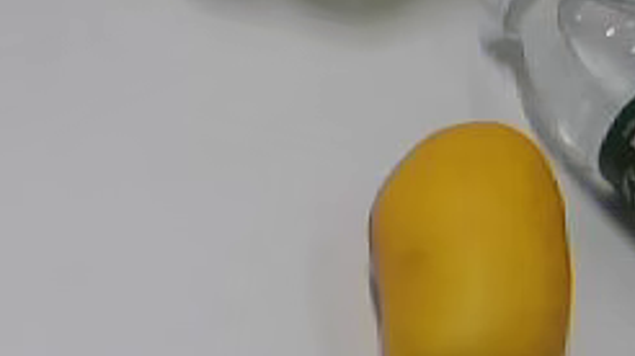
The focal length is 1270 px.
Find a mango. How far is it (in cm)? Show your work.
Pixel: (473, 267)
Edge pixels: (374, 287), (569, 265)
Apparent span = √((569 − 374)² + (287 − 265)²) = 196 px
Real span ≈ 6.1 cm
Depth = focal length × real span ÷ apparent span = 1270 × 6.1 ÷ 196 = 39.5 cm
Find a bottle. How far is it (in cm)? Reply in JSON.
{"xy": [633, 96], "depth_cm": 44.5}
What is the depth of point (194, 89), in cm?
51.9
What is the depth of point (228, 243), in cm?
46.5
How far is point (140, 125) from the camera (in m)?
0.506
